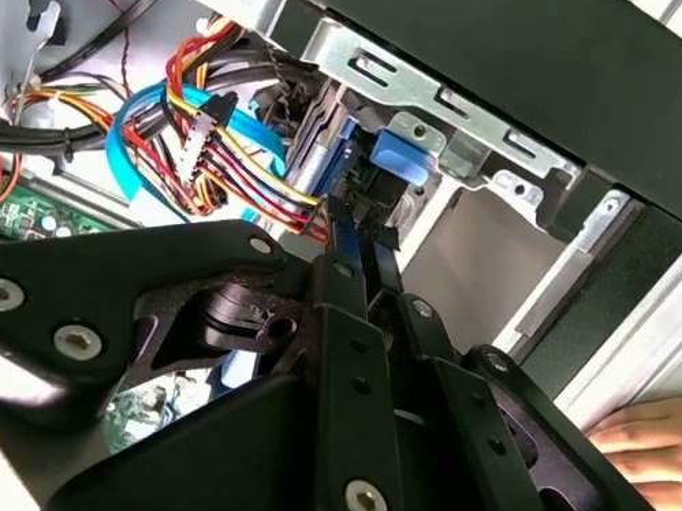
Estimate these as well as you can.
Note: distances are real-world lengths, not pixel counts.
Q1. I'm wondering how far point column 509, row 148 is from point column 520, row 338.
A1. 2.4in

Q2. How far are point column 468, row 297 and point column 356, row 166 from each other?
A2. 4.4in

Q3. What distance is point column 652, row 230 from the camera at?
A3. 6.2in

Q4. Compute the depth of point column 286, row 472 in camera coordinates.
A4. 2.8in

Q5. Need the farther of point column 468, row 297 and point column 509, row 148 from the camera.
A5. point column 468, row 297

Q6. How far is it from point column 286, row 472 over to point column 386, row 33?
A6. 4.1in

Q7. Relative to the camera, is point column 356, row 166 farther off than point column 386, row 33?
A7. yep

